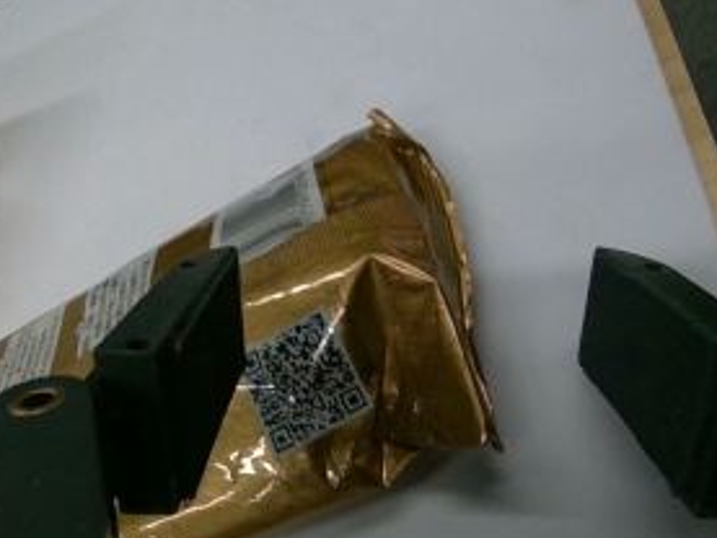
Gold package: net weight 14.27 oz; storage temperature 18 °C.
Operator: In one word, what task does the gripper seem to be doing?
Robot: Grasping
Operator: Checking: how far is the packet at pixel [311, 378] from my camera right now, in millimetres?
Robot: 113 mm
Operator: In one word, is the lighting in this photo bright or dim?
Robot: Dim
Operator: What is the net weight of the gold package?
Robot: 14.27 oz
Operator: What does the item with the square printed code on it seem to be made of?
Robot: It seems to be made of shiny plastic or foil wrapping.
